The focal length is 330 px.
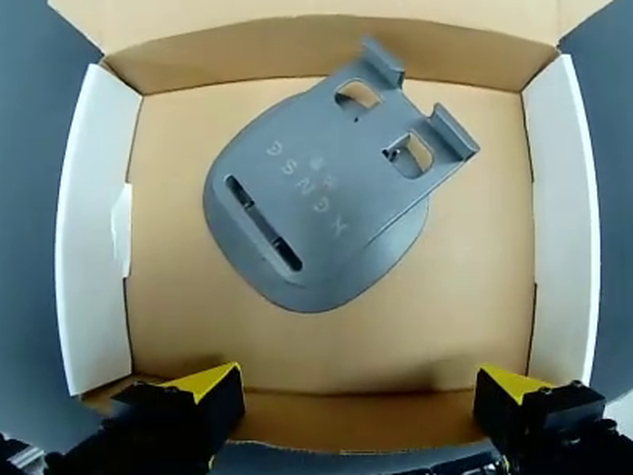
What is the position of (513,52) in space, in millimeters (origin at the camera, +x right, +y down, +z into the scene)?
(70, -71, 92)

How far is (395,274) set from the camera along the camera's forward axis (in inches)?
4.74

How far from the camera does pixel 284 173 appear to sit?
4.28 inches

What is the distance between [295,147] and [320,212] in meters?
0.024

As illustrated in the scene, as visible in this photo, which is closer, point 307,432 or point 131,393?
point 131,393

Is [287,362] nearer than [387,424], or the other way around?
[387,424]

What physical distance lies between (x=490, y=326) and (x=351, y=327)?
57 mm

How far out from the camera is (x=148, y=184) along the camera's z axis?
5.27 inches

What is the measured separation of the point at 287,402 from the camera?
0.380 feet

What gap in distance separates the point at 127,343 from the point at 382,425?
0.117 m

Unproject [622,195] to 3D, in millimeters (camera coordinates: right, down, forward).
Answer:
(157, -25, 115)

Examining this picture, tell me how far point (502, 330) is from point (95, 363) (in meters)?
0.170

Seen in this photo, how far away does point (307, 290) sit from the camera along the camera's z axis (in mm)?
114

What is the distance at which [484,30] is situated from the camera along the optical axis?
85mm

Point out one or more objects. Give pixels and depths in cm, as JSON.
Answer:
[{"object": "brown floor", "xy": [326, 340], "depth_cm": 12.2}, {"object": "grey metal phone stand", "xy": [321, 193], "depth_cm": 10.7}]

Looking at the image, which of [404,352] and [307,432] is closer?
[307,432]

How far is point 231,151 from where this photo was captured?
0.365ft

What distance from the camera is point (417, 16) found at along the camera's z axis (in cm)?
8.6
